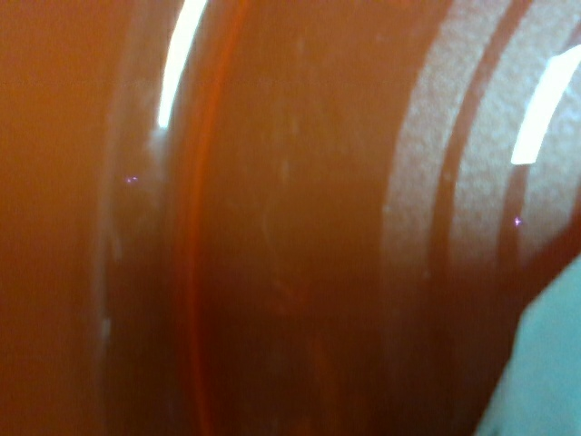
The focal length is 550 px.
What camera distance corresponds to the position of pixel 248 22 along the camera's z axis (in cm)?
5.7

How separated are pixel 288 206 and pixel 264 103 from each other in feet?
0.036

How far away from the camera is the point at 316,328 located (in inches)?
2.26

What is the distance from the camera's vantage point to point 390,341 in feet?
0.188

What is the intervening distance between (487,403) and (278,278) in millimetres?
25

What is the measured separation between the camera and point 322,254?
0.057 m

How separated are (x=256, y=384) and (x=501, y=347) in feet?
0.083

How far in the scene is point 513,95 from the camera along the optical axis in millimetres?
57

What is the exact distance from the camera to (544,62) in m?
0.057

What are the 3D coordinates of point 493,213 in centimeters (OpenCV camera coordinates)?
(2.1, -0.1, 5.7)

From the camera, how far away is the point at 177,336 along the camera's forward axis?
0.057 m

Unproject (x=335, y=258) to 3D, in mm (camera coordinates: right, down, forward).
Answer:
(5, 4, 57)

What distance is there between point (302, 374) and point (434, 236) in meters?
0.020

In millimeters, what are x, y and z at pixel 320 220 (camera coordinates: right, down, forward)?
(3, 0, 57)

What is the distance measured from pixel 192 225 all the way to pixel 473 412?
0.035 meters

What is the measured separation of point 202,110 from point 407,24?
0.075 ft

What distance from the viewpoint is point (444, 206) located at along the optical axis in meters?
0.057

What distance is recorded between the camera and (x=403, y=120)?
57 millimetres
